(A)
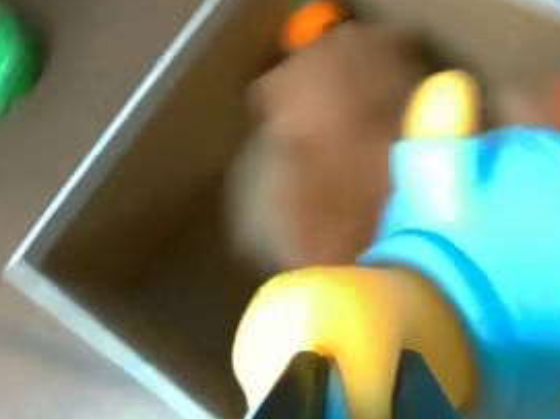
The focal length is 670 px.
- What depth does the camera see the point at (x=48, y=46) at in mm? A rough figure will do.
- 387 mm
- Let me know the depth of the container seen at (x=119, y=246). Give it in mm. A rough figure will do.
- 289 mm
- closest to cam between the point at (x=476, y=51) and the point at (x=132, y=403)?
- the point at (x=476, y=51)
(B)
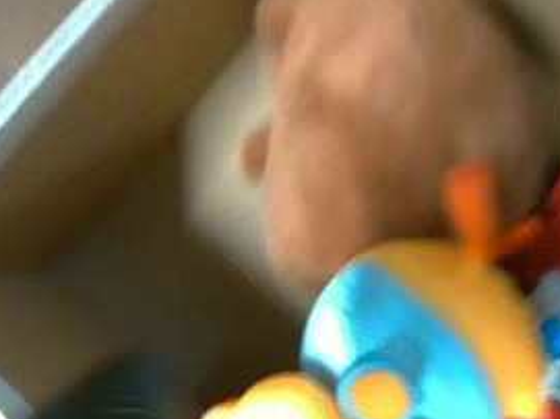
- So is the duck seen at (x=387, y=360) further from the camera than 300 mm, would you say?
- no
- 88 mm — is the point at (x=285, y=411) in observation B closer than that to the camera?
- no
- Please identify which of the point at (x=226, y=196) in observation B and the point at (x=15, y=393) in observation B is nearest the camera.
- the point at (x=15, y=393) in observation B
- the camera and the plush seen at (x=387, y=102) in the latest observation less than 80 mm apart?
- no
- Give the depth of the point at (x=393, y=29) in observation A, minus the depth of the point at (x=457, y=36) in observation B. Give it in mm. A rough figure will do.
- 120 mm
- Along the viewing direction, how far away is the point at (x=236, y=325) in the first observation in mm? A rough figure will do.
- 323 mm
